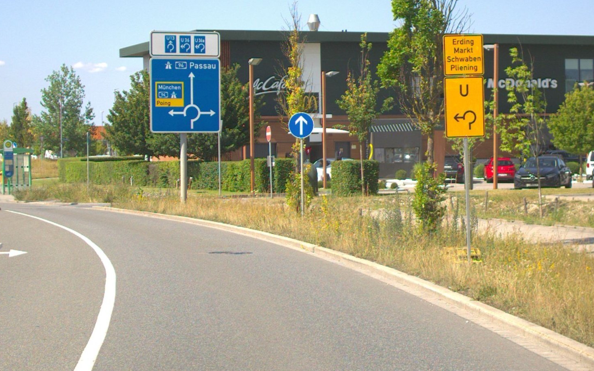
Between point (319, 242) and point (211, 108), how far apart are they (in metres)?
22.9

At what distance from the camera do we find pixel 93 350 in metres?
11.5

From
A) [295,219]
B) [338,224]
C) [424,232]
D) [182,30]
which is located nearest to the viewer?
[424,232]

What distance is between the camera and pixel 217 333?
498 inches

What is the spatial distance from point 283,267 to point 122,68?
2837 centimetres

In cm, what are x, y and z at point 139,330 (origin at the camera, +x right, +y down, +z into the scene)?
(-146, 133, 1293)

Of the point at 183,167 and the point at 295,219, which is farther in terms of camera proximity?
the point at 183,167

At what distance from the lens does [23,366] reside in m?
10.4

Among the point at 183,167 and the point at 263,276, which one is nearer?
the point at 263,276

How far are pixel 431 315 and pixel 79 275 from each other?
263 inches

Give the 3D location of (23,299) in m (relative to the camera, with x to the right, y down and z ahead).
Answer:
(-3.10, 1.29, 15.83)

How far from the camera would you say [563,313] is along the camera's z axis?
42.9 feet

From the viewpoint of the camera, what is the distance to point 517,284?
15.4 metres

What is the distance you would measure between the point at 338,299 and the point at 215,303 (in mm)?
1471

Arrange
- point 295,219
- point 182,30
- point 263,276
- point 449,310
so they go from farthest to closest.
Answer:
1. point 182,30
2. point 295,219
3. point 263,276
4. point 449,310

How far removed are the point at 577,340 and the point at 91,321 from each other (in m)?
4.75

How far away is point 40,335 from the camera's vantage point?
12436 mm

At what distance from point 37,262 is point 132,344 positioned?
10686mm

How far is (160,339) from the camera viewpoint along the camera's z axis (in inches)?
479

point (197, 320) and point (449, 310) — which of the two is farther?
point (449, 310)

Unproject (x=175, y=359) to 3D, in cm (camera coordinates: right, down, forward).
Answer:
(-95, 136, 1097)

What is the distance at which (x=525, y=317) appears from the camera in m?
13.4

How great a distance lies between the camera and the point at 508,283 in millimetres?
15479
